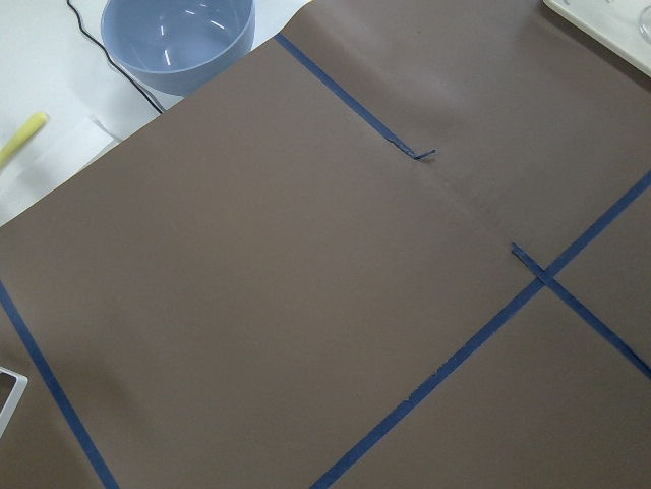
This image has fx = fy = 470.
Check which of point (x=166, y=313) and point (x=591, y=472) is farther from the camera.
point (x=166, y=313)
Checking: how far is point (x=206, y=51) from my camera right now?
636 mm
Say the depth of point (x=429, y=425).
391 mm
